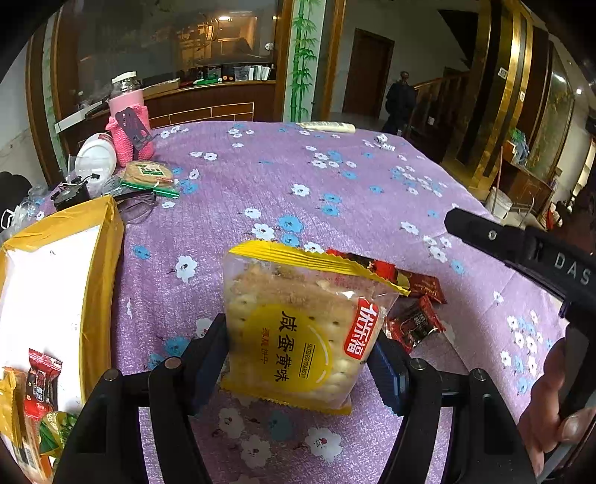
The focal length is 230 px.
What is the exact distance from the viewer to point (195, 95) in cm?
76.3

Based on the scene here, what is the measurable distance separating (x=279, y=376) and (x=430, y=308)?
0.144 meters

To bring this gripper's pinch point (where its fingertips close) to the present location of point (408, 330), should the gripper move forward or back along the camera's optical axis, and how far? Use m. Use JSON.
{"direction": "forward", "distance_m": 0.024}

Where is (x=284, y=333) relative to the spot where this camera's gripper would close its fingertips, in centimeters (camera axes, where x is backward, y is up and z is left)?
(4.0, 0.3, 0.4)

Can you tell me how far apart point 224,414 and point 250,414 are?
0.017m

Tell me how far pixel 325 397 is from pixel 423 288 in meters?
0.144

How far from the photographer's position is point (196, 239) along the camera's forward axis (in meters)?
0.211

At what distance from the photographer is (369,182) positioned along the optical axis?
1.094ft

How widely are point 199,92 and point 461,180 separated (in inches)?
84.26

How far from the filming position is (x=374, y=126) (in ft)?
11.316

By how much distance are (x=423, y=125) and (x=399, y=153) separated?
3.153m

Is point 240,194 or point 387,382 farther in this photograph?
point 240,194

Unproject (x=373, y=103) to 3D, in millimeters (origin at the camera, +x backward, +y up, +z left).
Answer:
(-3827, 3237, -1659)

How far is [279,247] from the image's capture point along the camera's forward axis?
100 millimetres

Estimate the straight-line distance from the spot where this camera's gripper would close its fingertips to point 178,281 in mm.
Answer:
109

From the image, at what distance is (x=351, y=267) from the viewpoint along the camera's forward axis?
0.089 metres

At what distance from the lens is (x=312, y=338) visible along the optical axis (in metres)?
0.089

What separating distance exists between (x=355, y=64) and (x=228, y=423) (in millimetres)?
5097

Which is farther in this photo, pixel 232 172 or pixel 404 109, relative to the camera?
pixel 404 109

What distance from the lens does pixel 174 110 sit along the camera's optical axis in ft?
2.530

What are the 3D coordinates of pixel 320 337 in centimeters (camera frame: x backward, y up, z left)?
(-8.8, -3.3, -1.1)

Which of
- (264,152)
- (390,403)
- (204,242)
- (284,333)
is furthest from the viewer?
(264,152)

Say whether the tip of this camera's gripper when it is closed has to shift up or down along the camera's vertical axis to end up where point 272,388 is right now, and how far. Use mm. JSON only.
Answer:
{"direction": "down", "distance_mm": 31}

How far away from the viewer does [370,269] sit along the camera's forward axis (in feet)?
0.639

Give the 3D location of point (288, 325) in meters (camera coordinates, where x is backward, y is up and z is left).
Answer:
(-0.090, -0.028, 0.002)

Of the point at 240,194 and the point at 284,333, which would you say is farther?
the point at 240,194

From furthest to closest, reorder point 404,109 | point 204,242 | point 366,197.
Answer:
point 404,109 → point 366,197 → point 204,242
